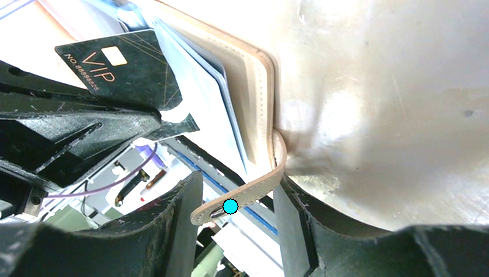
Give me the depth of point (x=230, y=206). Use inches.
4.1 inches, roughly.
